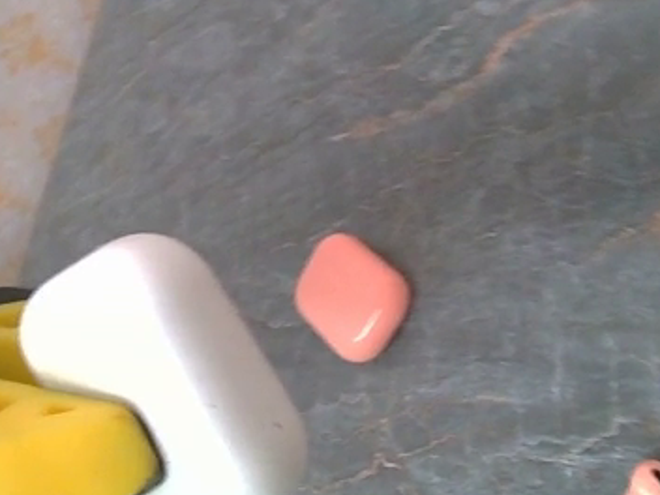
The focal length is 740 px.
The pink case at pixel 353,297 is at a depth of 12.5 in.
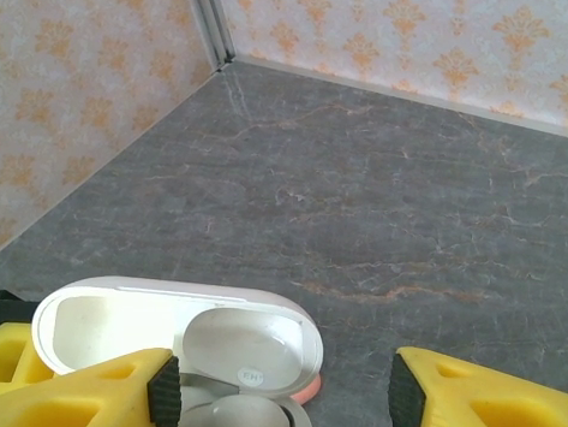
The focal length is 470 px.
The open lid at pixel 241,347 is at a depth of 4.2 in.
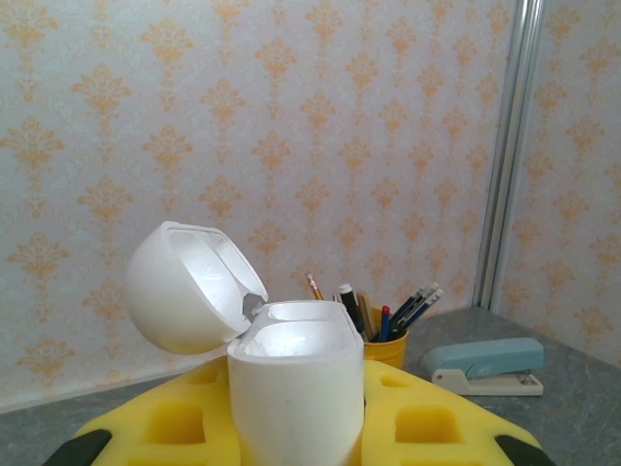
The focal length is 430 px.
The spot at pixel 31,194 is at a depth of 17.9 in.
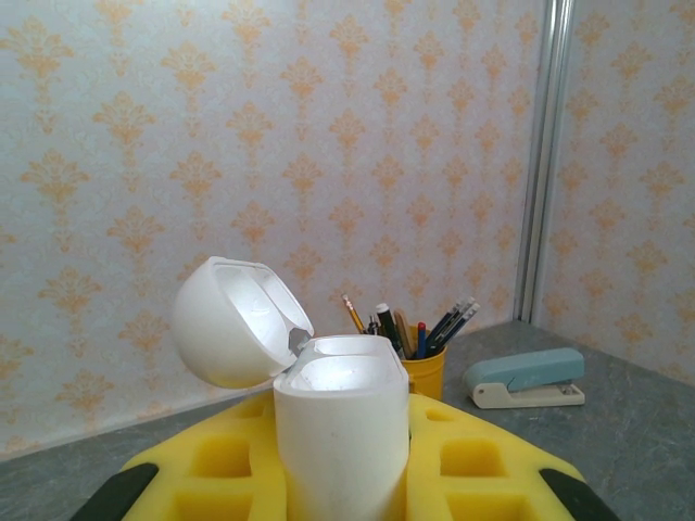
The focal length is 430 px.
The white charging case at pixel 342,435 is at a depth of 2.3 in.
